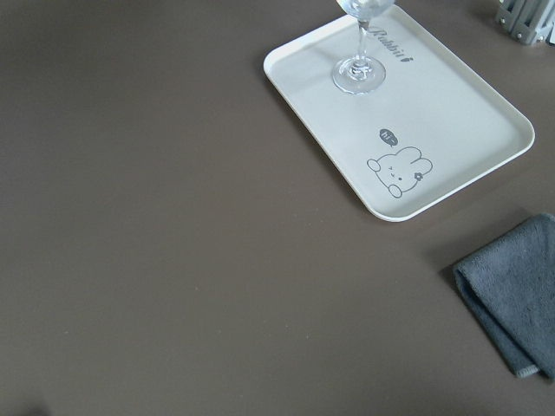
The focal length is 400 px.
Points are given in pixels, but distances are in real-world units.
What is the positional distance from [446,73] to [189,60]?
14.13 inches

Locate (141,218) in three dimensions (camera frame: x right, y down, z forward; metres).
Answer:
(-0.161, 0.014, 0.471)

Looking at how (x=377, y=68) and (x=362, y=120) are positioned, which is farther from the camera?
(x=377, y=68)

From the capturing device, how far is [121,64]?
23.66 inches

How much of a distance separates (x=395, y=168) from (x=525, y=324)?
0.667 feet

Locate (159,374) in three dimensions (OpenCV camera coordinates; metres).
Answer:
(-0.115, 0.163, 0.387)

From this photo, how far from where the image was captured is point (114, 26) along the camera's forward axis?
2.119 feet

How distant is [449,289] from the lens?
396 mm

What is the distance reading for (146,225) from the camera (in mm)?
466

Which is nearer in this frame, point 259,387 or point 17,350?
point 259,387

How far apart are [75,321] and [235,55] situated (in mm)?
407

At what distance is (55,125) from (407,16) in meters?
0.521

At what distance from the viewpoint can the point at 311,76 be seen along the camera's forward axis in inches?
21.53

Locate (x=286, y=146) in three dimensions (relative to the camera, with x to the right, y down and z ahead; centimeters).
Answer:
(1.0, -7.6, 49.9)

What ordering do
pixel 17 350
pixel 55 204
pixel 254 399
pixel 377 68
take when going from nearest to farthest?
pixel 254 399
pixel 17 350
pixel 55 204
pixel 377 68

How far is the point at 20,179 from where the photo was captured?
1.703 ft

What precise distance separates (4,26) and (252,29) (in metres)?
0.435

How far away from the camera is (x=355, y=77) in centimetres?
53.4

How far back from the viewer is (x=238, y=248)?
441mm

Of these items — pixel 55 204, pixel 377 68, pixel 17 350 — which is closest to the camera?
pixel 17 350

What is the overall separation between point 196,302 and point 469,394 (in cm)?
27.0

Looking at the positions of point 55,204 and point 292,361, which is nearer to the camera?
point 292,361

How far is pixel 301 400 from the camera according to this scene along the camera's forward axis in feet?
1.193
